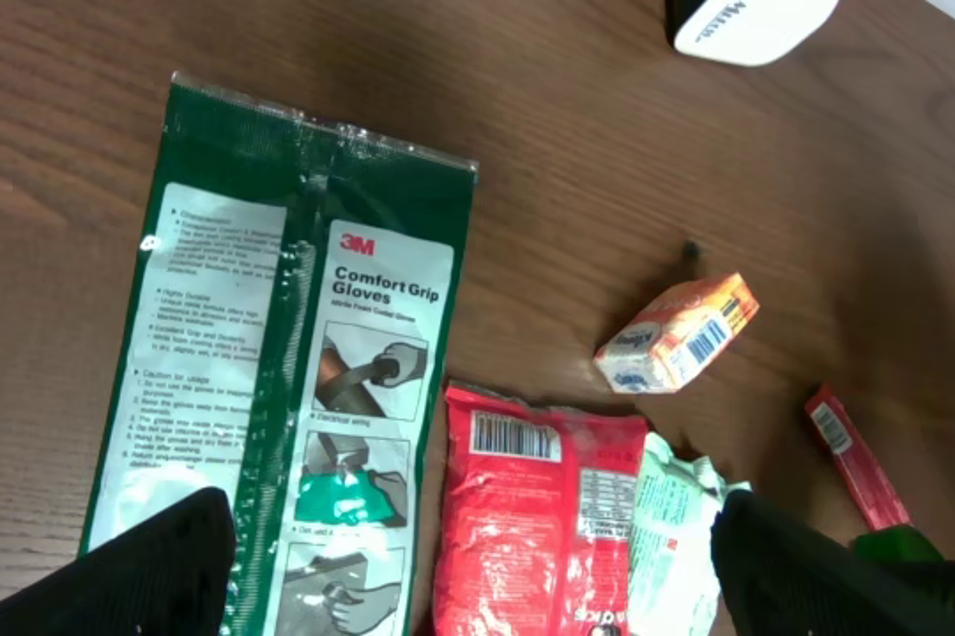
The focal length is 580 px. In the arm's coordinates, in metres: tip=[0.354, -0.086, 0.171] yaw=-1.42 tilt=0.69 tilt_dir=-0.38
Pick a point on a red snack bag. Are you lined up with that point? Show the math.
Red snack bag: pixel (538, 509)
Spot straight below the gripper: (317, 442)
Error right in the picture: about 0.096 m
Error up in the picture: about -0.031 m
Picture right, in the arm's axes = (cos(yaw), sin(yaw)) = (cos(-1.42), sin(-1.42)) = (0.150, -0.989)
Picture up, in the arm's axes = (-sin(yaw), cos(yaw)) = (0.989, 0.150)
Move = error right * picture right + error up * picture up = 0.096 * (0.150, -0.989) + (-0.031) * (0.989, 0.150) = (-0.016, -0.100) m
Target = tip + move = (0.354, -0.086) + (-0.016, -0.100) = (0.338, -0.186) m
Distance to move = sqrt((-0.016)^2 + (-0.100)^2) = 0.101 m
Lined up (within 0.02 m)? 0.101 >= 0.02, so no
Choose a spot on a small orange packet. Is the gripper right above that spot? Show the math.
Small orange packet: pixel (687, 325)
Spot straight below the gripper: (317, 442)
Error right in the picture: about 0.168 m
Error up in the picture: about 0.054 m
Picture right, in the arm's axes = (cos(yaw), sin(yaw)) = (cos(-1.42), sin(-1.42)) = (0.150, -0.989)
Picture up, in the arm's axes = (-sin(yaw), cos(yaw)) = (0.989, 0.150)
Move = error right * picture right + error up * picture up = 0.168 * (0.150, -0.989) + 0.054 * (0.989, 0.150) = (0.079, -0.158) m
Target = tip + move = (0.354, -0.086) + (0.079, -0.158) = (0.433, -0.244) m
Distance to move = sqrt(0.079^2 + (-0.158)^2) = 0.177 m
Lined up (within 0.02 m)? 0.177 >= 0.02, so no
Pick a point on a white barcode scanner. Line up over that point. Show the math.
White barcode scanner: pixel (734, 32)
Spot straight below the gripper: (317, 442)
Error right in the picture: about 0.227 m
Error up in the picture: about 0.233 m
Picture right, in the arm's axes = (cos(yaw), sin(yaw)) = (cos(-1.42), sin(-1.42)) = (0.150, -0.989)
Picture up, in the arm's axes = (-sin(yaw), cos(yaw)) = (0.989, 0.150)
Move = error right * picture right + error up * picture up = 0.227 * (0.150, -0.989) + 0.233 * (0.989, 0.150) = (0.264, -0.190) m
Target = tip + move = (0.354, -0.086) + (0.264, -0.190) = (0.618, -0.276) m
Distance to move = sqrt(0.264^2 + (-0.190)^2) = 0.325 m
Lined up before moving (within 0.02 m)? 0.325 >= 0.02, so no
